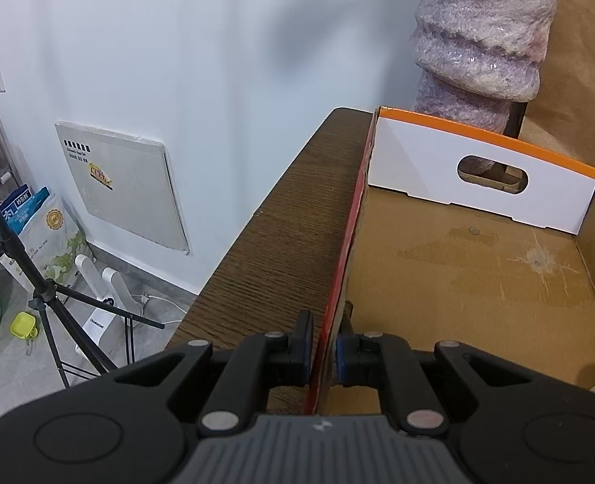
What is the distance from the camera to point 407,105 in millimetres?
414

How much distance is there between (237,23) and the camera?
423mm

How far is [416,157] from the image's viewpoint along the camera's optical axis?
0.279 m

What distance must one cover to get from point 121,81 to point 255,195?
1.186 feet

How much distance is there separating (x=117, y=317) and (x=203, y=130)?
693mm

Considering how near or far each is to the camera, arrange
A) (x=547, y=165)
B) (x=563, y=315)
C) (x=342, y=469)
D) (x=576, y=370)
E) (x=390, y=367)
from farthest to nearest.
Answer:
(x=547, y=165)
(x=563, y=315)
(x=576, y=370)
(x=390, y=367)
(x=342, y=469)

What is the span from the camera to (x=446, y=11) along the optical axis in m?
0.226

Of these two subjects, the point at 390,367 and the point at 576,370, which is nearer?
the point at 390,367

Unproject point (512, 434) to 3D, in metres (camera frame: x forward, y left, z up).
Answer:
(0.048, -0.038, -0.036)

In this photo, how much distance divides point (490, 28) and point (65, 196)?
123.6 centimetres

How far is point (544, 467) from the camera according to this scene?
0.037 meters

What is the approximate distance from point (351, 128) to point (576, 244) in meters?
0.274

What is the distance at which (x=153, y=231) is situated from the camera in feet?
2.874

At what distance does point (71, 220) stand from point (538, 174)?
4.207 feet

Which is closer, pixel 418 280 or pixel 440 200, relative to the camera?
pixel 418 280

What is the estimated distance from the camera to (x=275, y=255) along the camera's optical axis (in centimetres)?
24.9

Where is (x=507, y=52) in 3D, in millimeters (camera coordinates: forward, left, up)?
(217, -168, 155)

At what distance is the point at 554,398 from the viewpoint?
54mm

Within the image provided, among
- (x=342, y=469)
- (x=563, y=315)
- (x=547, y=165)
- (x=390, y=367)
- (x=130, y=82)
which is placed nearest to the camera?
(x=342, y=469)

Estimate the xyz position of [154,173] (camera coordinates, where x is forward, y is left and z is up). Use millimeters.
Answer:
(709, 312, 145)

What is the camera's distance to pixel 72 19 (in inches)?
19.94

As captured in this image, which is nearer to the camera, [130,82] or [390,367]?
[390,367]

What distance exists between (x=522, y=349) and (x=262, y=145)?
480mm
